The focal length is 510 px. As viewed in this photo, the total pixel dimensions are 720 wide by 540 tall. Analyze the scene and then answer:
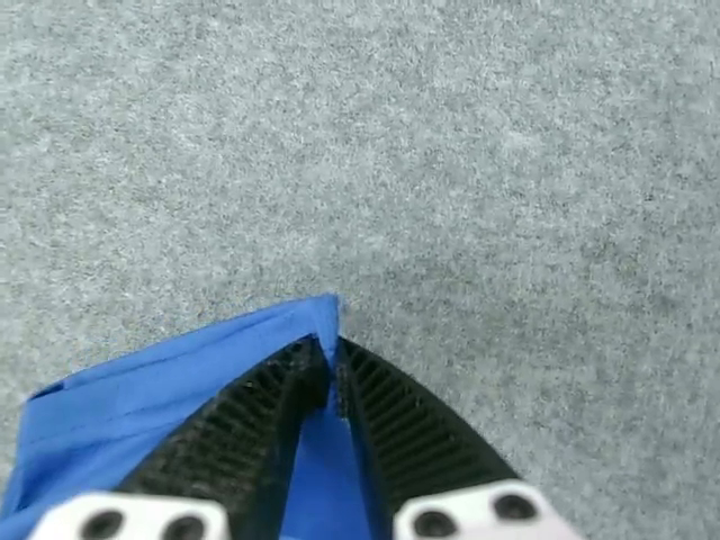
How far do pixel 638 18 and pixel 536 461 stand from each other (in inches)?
6.98

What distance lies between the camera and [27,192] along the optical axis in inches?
8.09

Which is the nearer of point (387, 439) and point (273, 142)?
point (387, 439)

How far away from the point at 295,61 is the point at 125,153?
3.06 inches

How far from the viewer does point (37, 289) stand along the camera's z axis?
7.91 inches

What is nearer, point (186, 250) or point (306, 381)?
point (306, 381)

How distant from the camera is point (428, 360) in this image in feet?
0.637

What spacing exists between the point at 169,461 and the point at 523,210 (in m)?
0.157

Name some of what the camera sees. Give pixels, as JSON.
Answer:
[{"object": "blue shirt", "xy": [170, 395]}]

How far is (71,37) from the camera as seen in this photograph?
0.212 metres

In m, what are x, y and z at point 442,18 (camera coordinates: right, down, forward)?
(0.036, -0.099, 0.207)

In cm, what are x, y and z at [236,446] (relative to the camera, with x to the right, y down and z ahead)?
(-2.1, 3.3, 9.3)

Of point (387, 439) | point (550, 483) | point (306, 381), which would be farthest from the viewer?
point (550, 483)

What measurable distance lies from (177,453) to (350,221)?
125 millimetres

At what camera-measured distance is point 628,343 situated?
0.192m

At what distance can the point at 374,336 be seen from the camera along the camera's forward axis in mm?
195

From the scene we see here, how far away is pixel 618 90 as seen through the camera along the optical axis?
0.202 m

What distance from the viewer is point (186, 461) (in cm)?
8.8
